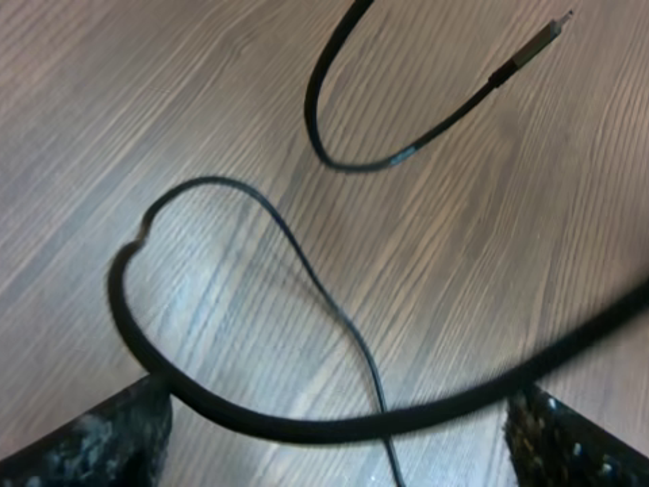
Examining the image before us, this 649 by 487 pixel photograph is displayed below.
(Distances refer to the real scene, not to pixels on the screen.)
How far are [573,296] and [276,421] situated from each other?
1.069ft

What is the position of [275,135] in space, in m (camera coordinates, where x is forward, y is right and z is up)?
(0.389, -0.043, 0.094)

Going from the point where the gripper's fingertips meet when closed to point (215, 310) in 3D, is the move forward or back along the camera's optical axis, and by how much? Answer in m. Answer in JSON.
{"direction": "forward", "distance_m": 0.243}

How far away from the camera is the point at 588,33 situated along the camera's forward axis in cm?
55.7

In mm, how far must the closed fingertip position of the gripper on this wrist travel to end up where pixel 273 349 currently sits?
256

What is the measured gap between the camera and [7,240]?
31.0 cm

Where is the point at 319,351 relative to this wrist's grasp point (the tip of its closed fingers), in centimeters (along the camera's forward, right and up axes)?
(25.8, -0.7, -5.2)

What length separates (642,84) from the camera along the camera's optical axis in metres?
0.566

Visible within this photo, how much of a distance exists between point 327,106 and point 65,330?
0.281m

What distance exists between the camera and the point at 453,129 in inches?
17.68

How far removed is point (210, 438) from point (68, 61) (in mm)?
309

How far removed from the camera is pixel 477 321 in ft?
1.319

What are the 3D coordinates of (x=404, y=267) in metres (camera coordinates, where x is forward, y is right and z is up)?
(0.394, 0.073, -0.021)

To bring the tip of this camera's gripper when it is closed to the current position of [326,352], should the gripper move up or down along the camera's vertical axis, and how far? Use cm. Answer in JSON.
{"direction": "down", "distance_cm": 5.4}

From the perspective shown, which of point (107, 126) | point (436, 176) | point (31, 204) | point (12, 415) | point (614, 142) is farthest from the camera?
point (614, 142)

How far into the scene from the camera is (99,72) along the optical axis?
358 mm

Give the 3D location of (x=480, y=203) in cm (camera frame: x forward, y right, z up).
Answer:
(43.6, 15.8, 4.0)

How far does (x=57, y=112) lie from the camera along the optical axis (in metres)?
0.341

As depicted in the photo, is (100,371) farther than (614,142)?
No

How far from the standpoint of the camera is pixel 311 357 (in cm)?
34.9

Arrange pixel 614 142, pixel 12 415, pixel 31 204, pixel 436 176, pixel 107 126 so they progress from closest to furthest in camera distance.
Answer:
pixel 12 415 < pixel 31 204 < pixel 107 126 < pixel 436 176 < pixel 614 142

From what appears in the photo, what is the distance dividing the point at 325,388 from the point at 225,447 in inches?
3.29

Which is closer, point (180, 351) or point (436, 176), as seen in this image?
point (180, 351)

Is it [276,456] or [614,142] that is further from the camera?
[614,142]

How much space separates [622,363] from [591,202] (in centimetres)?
17.8

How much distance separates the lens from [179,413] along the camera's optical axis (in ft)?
1.029

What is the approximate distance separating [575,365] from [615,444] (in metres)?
0.424
